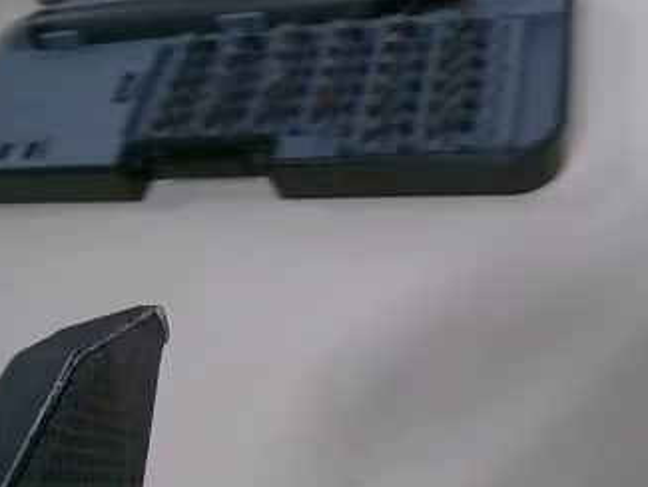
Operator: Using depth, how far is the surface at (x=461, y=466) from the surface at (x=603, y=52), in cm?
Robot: Straight line: 13.5 centimetres.
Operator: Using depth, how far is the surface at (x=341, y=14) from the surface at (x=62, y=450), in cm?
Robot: Straight line: 21.2 centimetres.
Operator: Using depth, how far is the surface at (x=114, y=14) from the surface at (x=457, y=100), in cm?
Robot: Straight line: 13.2 centimetres.
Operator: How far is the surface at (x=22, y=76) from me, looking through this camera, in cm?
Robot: I'd estimate 28.1 centimetres.
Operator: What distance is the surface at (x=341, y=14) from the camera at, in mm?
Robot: 257 millimetres from the camera.
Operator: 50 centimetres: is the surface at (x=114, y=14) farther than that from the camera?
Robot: No
